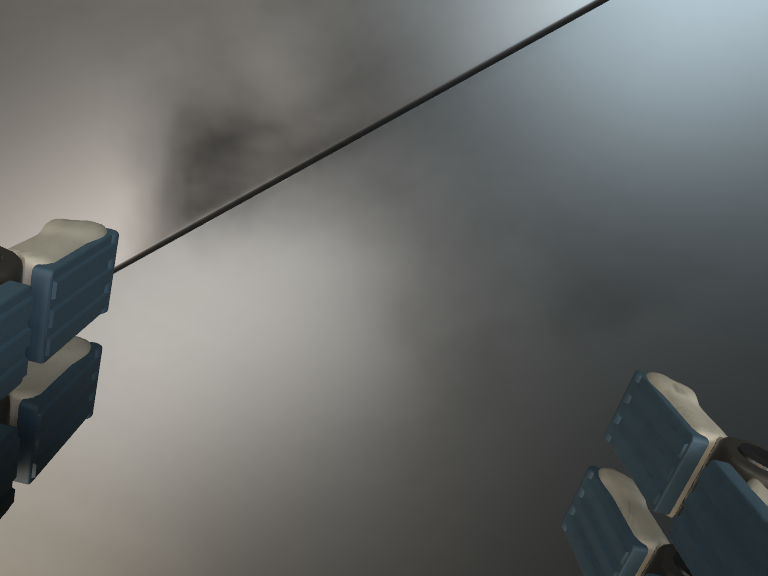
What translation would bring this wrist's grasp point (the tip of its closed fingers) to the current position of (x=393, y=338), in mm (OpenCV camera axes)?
(9, -7, 70)

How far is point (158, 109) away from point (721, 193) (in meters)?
0.171

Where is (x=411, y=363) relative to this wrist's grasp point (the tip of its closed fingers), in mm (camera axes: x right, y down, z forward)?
(15, 2, 73)

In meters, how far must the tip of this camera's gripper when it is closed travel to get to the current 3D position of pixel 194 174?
0.070

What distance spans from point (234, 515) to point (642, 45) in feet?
0.719

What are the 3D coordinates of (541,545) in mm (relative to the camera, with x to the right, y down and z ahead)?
(63, 103, 247)

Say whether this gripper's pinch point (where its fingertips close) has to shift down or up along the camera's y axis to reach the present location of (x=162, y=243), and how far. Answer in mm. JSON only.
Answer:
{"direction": "up", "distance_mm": 36}

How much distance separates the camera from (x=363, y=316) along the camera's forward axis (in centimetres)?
21.5

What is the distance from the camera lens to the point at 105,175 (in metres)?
0.160

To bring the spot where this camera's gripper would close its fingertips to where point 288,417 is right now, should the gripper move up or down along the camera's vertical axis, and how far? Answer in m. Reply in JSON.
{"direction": "down", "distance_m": 0.023}

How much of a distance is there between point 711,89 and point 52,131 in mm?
187

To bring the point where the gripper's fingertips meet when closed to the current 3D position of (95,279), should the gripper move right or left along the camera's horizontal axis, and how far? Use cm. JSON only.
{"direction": "left", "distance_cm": 5.3}

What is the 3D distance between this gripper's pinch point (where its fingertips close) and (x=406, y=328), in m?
0.071

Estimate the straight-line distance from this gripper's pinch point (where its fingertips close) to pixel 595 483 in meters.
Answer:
0.061

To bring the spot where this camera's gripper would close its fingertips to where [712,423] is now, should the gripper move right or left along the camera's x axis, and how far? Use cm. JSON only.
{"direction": "right", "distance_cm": 7.4}

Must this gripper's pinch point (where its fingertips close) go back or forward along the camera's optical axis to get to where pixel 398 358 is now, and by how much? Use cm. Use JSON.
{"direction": "forward", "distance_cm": 7.3}

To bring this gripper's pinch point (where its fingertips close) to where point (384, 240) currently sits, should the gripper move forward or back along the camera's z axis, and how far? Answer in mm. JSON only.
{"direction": "forward", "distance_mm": 58}

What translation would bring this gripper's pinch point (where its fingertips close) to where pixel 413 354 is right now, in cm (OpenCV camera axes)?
(1.6, -0.1, 7.2)

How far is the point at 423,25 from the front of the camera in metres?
0.147

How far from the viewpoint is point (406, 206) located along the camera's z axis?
0.662 ft
